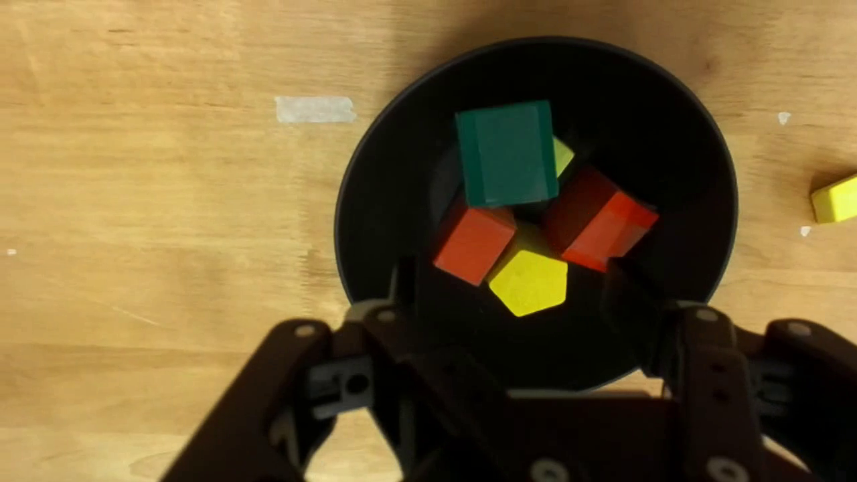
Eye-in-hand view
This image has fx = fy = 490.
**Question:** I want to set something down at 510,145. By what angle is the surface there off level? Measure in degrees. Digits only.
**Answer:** 10

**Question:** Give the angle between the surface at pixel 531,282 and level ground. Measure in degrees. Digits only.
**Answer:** 1

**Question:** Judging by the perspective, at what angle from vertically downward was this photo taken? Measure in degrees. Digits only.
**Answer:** 25

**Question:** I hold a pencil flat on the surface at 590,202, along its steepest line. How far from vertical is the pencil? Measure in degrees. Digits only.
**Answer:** 6

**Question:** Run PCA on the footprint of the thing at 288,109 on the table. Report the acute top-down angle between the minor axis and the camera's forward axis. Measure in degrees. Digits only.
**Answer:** 0

